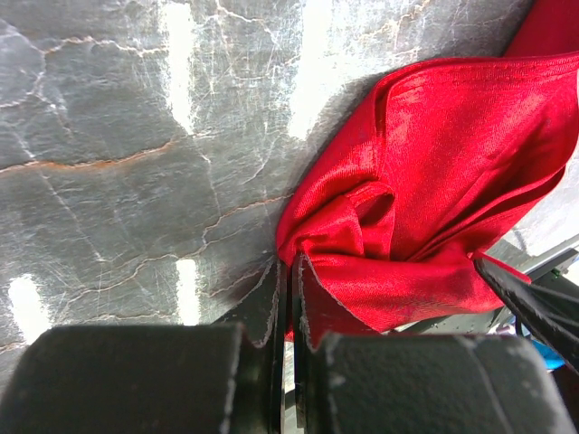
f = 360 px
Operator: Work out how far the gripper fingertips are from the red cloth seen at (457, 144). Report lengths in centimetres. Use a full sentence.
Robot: Right now, the red cloth is 10 centimeters from the gripper tips.
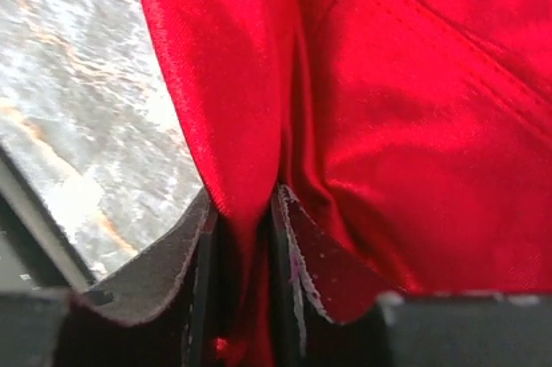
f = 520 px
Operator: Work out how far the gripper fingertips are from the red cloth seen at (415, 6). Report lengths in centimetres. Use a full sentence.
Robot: Right now, the red cloth is 7 centimeters from the gripper tips.
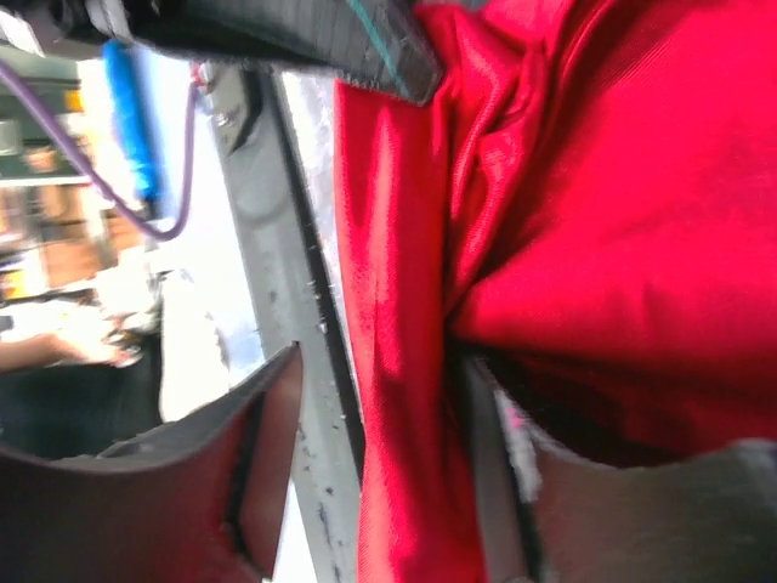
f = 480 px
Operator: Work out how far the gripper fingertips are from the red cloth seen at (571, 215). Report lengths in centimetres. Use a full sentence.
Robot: Right now, the red cloth is 7 centimeters from the gripper tips.
